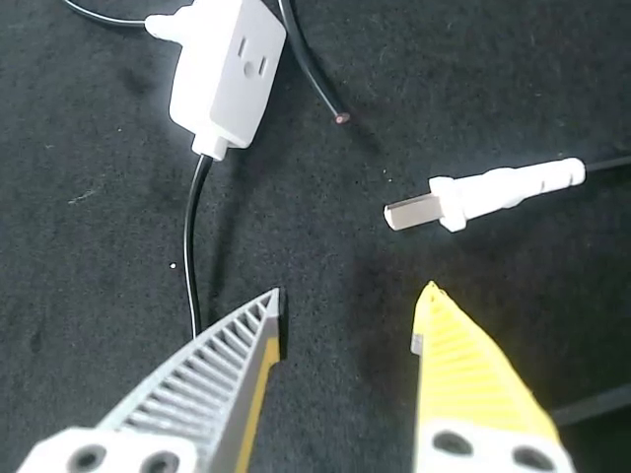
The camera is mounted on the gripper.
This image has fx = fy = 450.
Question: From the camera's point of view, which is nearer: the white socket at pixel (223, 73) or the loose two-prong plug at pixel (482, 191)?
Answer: the loose two-prong plug

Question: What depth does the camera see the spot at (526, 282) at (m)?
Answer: 0.132 meters

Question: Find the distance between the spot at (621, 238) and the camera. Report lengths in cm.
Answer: 12.6 centimeters

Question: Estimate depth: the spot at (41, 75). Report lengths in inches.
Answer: 8.7 inches

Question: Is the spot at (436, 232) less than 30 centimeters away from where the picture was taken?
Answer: yes

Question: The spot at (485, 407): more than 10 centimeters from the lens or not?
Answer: no

